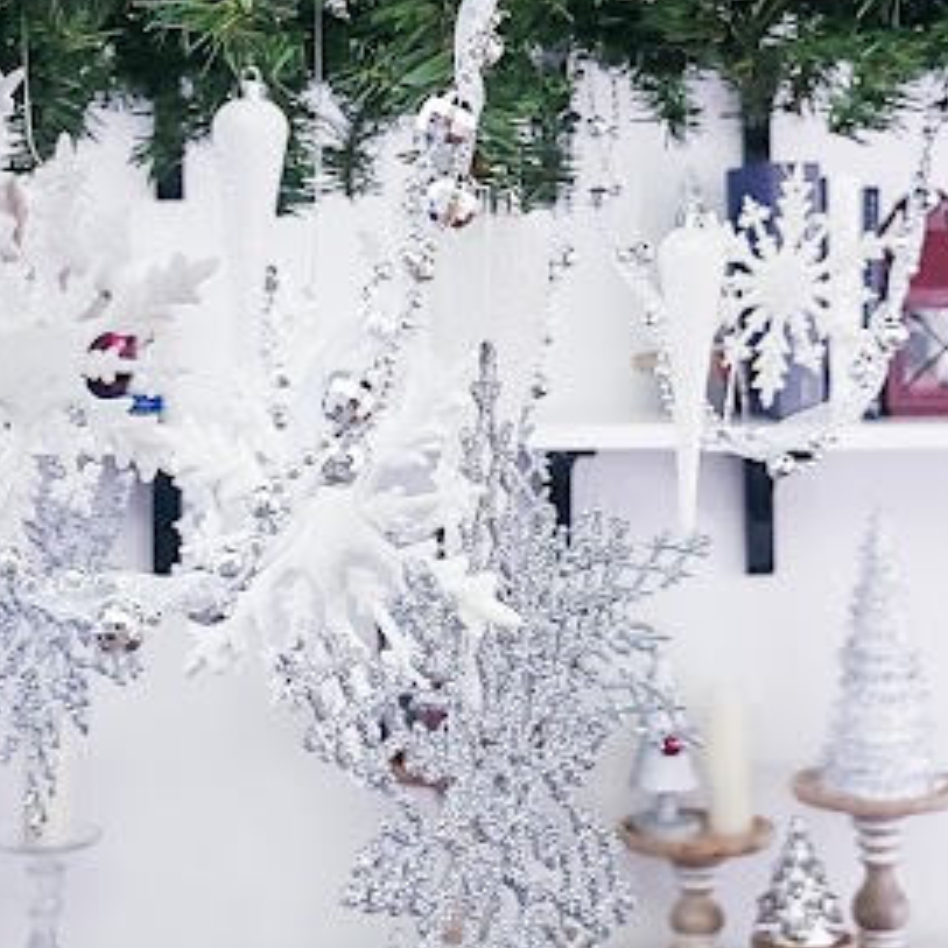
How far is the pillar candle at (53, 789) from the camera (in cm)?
225.6
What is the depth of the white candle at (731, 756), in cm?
233.8
